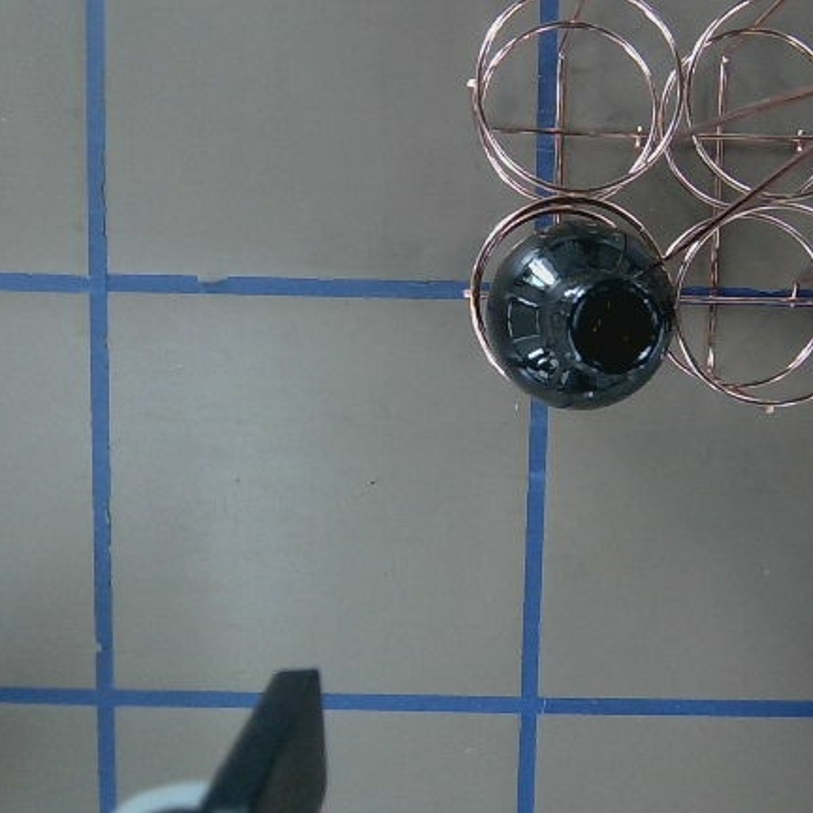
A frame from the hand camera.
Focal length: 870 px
**what's the forward distance to the bottle at (578,313) from the fingertips along the gripper's pointing direction
Tell me briefly.**
Still 7.4 cm.

